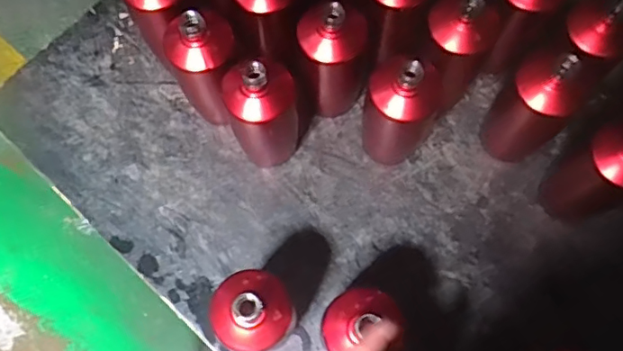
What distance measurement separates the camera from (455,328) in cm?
68.6

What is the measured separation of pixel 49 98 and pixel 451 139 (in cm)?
56.1

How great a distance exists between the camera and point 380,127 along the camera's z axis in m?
0.687

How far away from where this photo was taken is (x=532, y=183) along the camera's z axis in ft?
2.432

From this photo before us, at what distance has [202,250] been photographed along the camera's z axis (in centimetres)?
72.8

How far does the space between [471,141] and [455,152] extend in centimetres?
2.7

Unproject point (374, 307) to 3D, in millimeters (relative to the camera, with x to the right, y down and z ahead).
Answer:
(59, 125, 534)

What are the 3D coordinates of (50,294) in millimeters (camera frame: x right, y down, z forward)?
(-476, 218, 1029)

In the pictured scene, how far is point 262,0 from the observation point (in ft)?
2.149

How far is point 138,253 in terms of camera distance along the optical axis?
729 mm

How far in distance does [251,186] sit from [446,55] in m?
0.302

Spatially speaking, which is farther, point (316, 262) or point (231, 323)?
point (316, 262)

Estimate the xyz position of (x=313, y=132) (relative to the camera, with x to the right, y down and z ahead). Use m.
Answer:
(0.003, -0.059, 0.778)

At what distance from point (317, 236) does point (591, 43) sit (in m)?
0.395

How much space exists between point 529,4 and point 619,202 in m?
0.271

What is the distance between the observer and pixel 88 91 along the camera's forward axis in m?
0.793

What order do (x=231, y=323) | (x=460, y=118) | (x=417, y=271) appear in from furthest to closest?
(x=460, y=118) > (x=417, y=271) > (x=231, y=323)

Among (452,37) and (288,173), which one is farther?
(288,173)

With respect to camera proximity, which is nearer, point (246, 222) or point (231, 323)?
point (231, 323)

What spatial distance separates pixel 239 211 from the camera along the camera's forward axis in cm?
74.4

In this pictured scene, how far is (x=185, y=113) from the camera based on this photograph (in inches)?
30.96

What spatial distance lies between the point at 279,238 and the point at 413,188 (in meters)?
0.191

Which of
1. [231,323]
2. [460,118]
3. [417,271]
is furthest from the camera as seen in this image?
[460,118]
